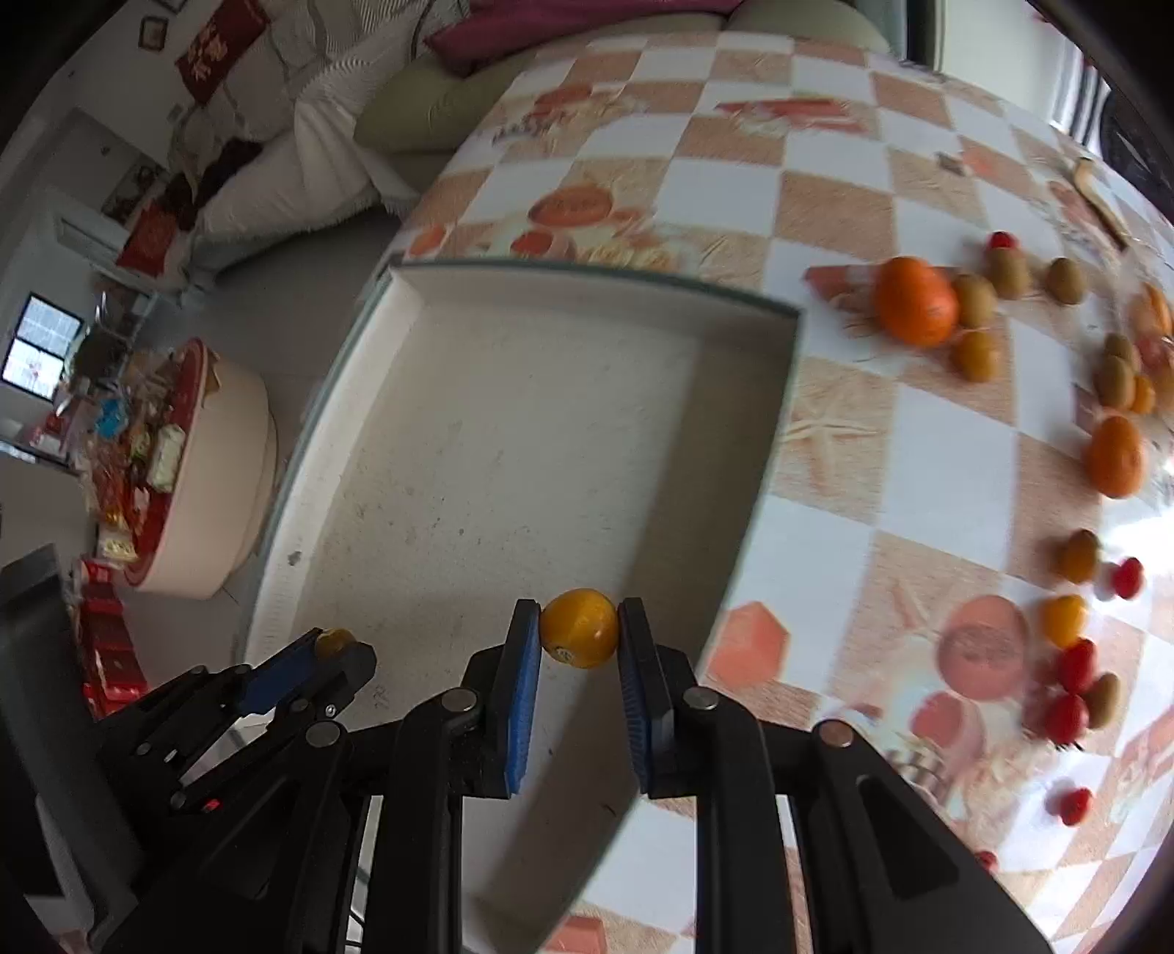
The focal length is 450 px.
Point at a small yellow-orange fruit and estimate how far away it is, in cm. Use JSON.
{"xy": [580, 627], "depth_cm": 10.7}
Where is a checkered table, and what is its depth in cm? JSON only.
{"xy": [866, 440], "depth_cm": 14.6}
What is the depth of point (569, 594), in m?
0.115
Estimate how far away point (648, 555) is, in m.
0.162
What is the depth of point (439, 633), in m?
0.181
